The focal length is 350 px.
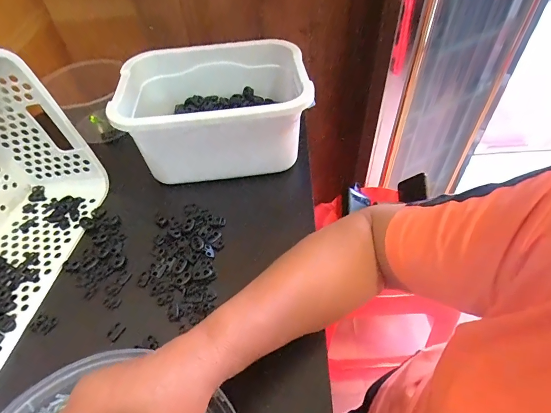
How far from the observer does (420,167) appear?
120.2 cm

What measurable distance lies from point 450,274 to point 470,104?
3.138 feet

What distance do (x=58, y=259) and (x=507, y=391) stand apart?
1.504 ft

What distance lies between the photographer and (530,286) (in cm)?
20.7

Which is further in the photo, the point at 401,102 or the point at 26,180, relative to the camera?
the point at 401,102

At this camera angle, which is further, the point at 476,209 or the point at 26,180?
the point at 26,180

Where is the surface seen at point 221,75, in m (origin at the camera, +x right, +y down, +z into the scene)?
(-0.095, -0.231, 0.611)

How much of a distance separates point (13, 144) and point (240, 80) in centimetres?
35.4

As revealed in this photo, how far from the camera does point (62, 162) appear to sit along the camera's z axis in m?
0.481

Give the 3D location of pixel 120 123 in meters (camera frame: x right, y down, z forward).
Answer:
(-0.183, -0.098, 0.407)

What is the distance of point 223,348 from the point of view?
9.92 inches

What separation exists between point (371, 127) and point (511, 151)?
1.346m

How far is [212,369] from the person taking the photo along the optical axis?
0.241 meters

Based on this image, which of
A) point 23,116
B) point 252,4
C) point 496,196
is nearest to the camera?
point 496,196

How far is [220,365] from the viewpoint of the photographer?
0.246 meters

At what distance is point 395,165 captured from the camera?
1.173 m

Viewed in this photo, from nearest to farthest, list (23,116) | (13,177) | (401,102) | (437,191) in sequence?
1. (23,116)
2. (13,177)
3. (401,102)
4. (437,191)

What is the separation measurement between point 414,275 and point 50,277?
396 millimetres

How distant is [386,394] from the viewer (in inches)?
15.24

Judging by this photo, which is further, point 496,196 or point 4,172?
point 4,172

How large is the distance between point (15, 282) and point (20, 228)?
87 mm

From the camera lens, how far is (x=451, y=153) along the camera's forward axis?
117.4 centimetres

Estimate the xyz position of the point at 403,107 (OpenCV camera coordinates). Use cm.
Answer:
(32.4, -24.9, 87.4)
